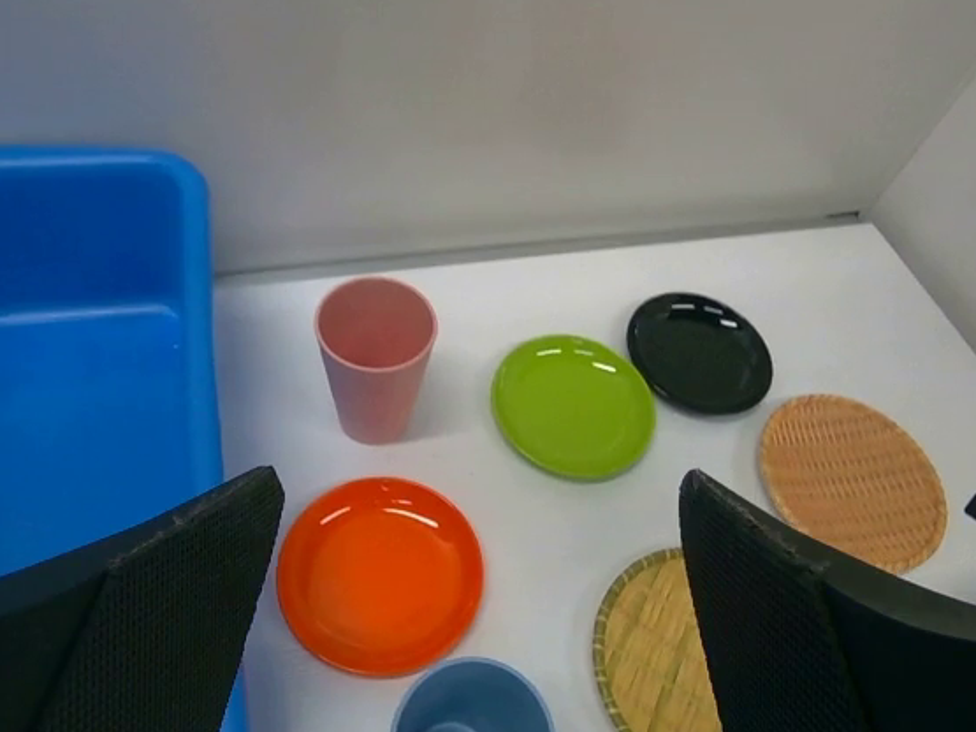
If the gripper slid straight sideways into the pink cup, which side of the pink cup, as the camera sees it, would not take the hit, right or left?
left
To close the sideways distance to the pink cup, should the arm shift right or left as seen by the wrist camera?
left
